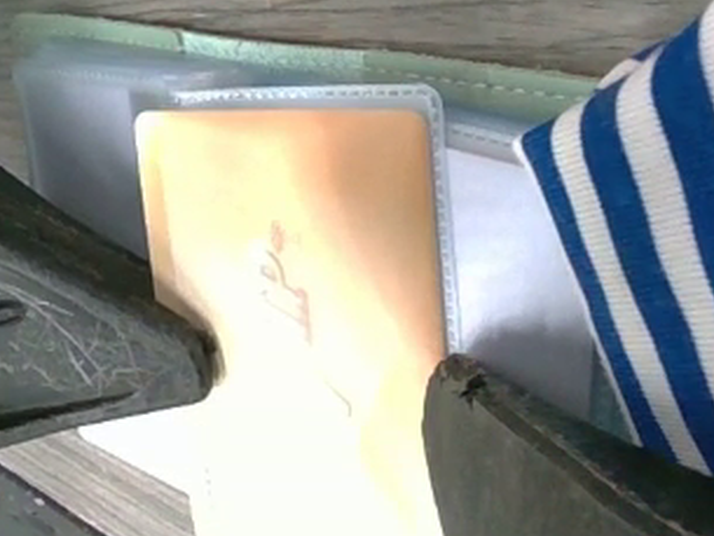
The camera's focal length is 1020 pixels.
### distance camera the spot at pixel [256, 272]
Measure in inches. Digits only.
6.6

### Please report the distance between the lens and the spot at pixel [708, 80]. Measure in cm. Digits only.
9.0

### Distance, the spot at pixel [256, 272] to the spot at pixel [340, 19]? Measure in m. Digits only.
0.043

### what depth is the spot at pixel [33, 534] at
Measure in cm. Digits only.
32.8

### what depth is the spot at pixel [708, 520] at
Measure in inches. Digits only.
3.6

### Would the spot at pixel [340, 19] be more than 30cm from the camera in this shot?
no

